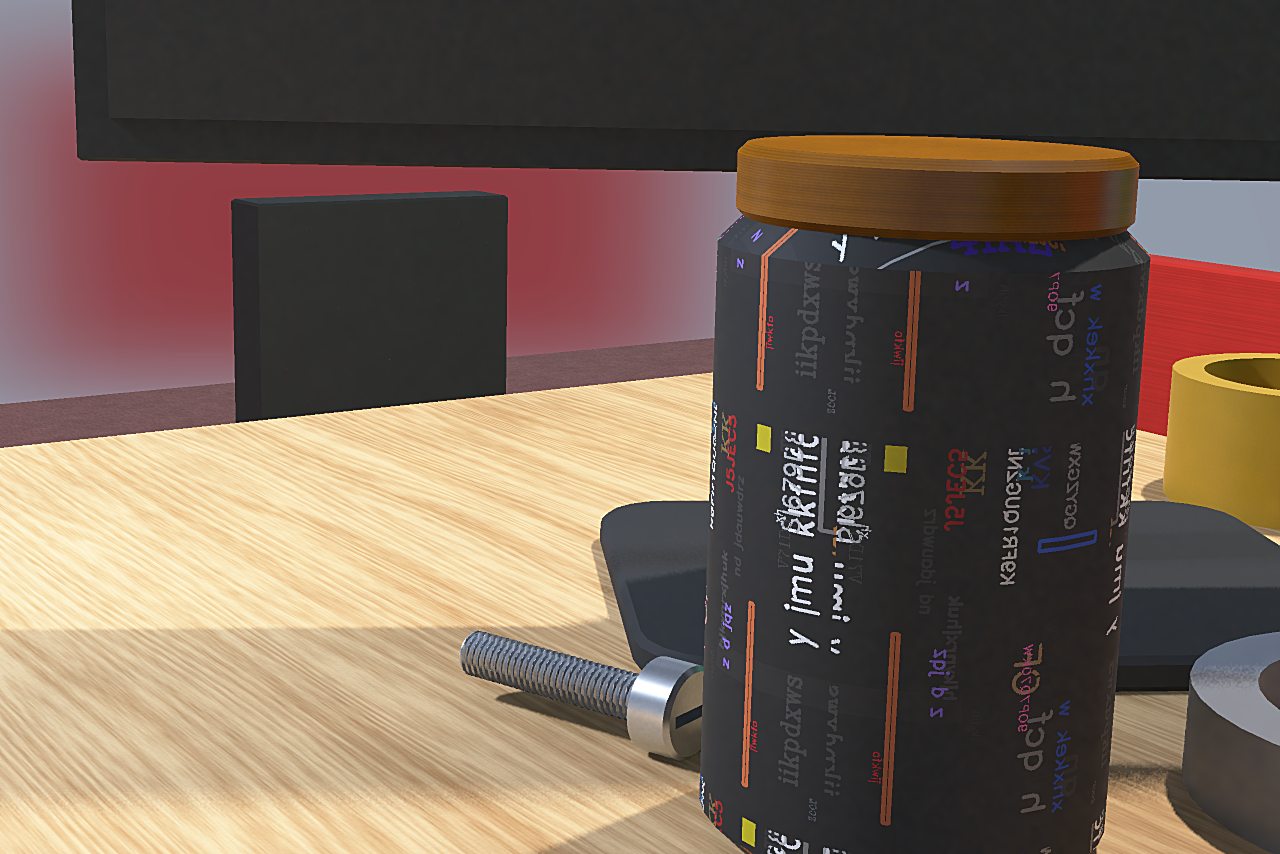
<question>Say the depth of the bolt located at 604,689. Reply in plain English.</question>
<answer>Somewhere near 45.2cm.</answer>
<question>Say the depth of the jar located at 920,494. Reply in plain English.</question>
<answer>Somewhere near 35.0cm.</answer>
<question>Say the depth of point 1245,175. Reply in plain English.</question>
<answer>Somewhere near 55.4cm.</answer>
<question>Say the depth of point 1005,660. Reply in plain English.</question>
<answer>Somewhere near 35.8cm.</answer>
<question>Say the depth of point 315,754. Reply in plain English.</question>
<answer>Somewhere near 44.2cm.</answer>
<question>Say the depth of point 962,569. Reply in plain English.</question>
<answer>Somewhere near 35.3cm.</answer>
<question>Guess how far point 960,842 is from the lens. Reply in plain English.</question>
<answer>36.5cm from the camera.</answer>
